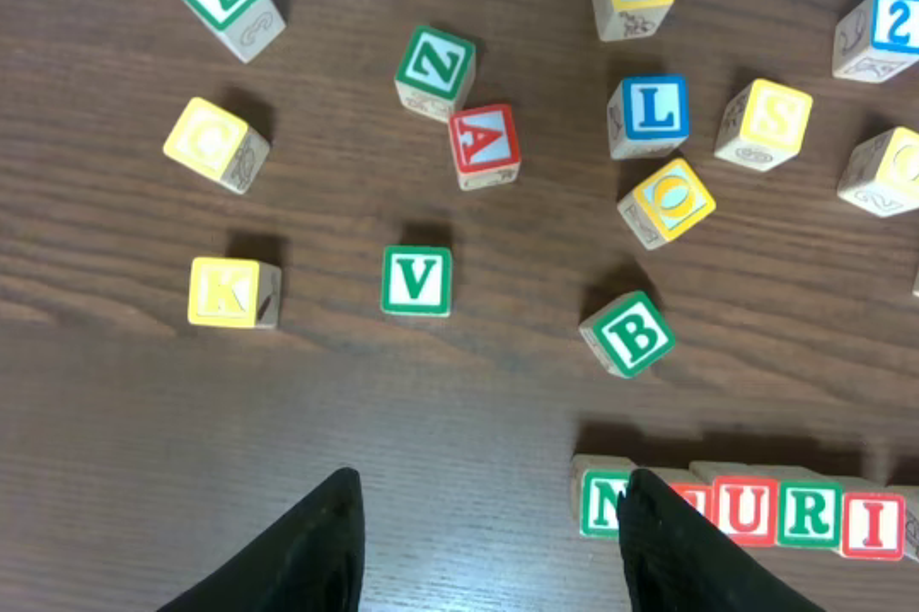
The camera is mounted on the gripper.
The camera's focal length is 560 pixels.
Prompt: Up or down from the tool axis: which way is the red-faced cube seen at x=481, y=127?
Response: up

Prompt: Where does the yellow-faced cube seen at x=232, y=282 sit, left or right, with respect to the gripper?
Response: left

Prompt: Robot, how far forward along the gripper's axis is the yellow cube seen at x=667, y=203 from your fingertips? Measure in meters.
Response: 0.179

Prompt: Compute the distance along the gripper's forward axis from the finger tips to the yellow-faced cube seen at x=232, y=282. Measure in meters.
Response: 0.155

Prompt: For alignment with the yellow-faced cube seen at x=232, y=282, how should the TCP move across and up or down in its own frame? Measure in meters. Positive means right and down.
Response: [-0.114, 0.027]

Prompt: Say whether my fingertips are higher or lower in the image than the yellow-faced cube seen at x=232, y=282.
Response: Lower.

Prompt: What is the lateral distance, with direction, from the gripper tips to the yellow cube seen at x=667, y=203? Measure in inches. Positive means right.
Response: 3.3

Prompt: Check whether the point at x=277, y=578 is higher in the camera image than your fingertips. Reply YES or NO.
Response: NO.

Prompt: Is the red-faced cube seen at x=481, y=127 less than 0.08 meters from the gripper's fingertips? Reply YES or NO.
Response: NO.

